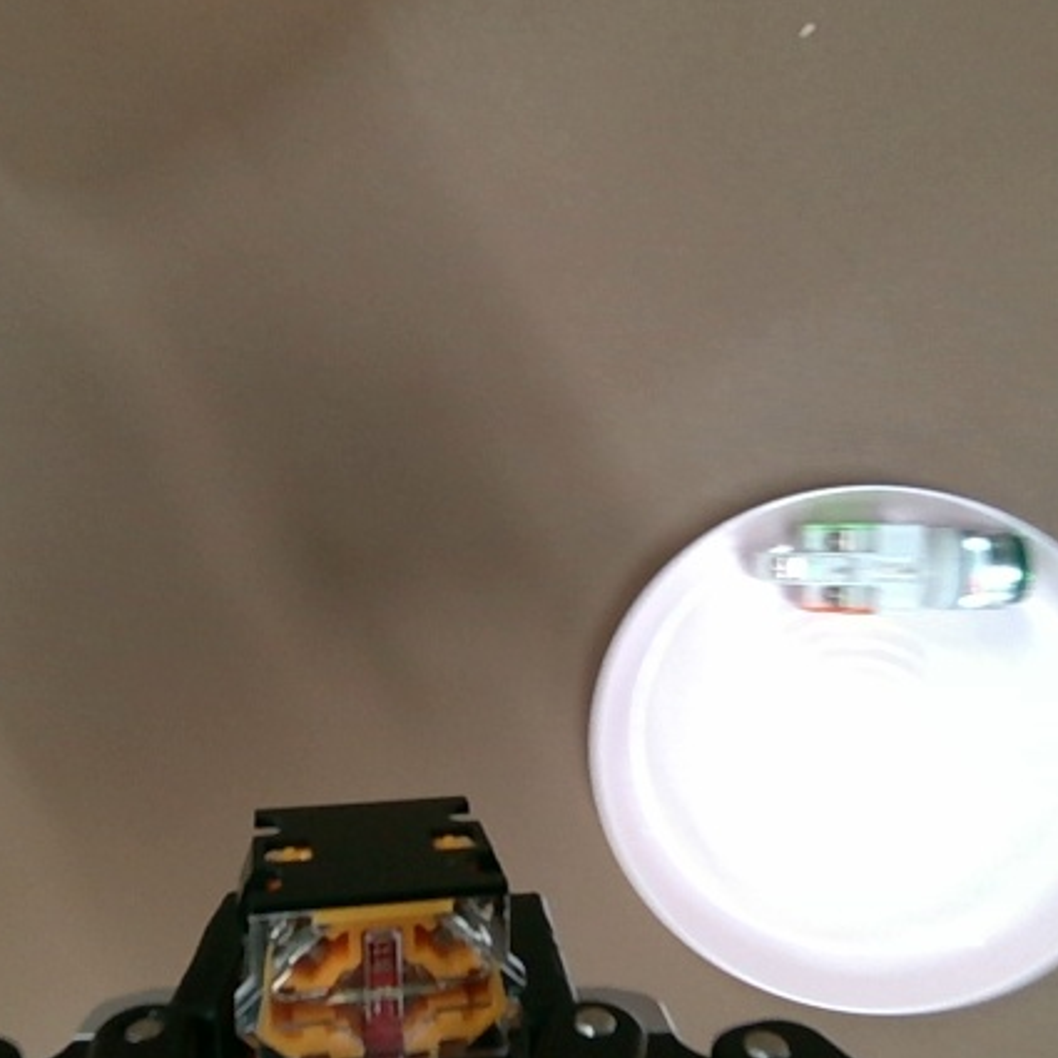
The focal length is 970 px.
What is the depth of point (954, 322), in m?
0.330
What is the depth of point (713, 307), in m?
0.347
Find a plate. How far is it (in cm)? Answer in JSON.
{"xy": [887, 812], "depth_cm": 34.1}
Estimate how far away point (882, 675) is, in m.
0.340
